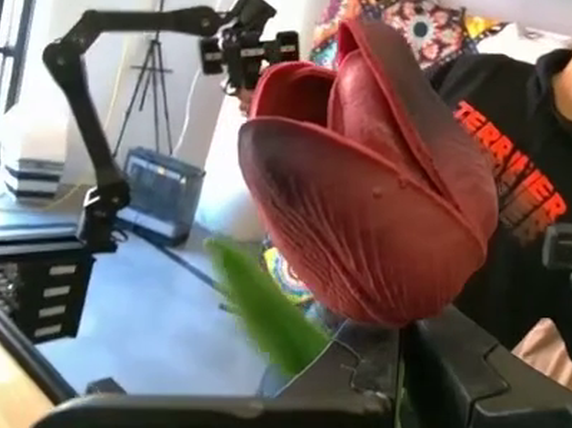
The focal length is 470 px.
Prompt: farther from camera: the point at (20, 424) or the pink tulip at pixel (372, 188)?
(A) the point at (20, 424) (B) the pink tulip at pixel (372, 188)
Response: A

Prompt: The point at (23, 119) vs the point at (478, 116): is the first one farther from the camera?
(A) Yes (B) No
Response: A

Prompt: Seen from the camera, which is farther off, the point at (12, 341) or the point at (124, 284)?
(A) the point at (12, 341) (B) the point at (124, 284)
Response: B

